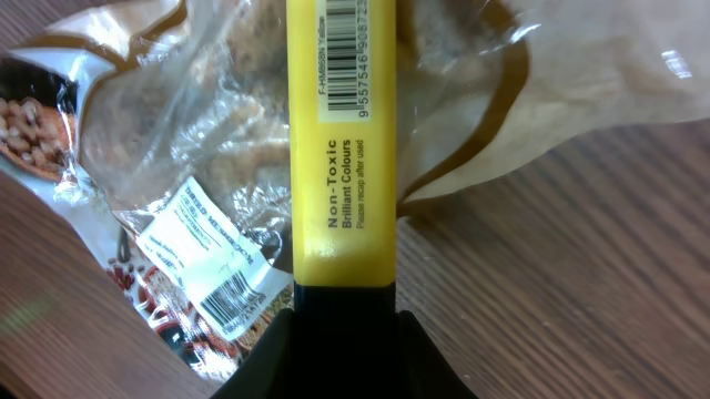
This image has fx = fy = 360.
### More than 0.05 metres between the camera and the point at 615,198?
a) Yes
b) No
a) Yes

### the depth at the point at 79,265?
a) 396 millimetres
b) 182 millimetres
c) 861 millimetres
b) 182 millimetres

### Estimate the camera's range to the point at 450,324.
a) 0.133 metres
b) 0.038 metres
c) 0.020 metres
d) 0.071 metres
a) 0.133 metres

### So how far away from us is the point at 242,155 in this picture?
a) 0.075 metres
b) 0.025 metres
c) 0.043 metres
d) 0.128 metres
d) 0.128 metres

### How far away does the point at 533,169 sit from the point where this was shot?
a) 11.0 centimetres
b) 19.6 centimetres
a) 11.0 centimetres

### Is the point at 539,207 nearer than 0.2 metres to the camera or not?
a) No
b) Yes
b) Yes

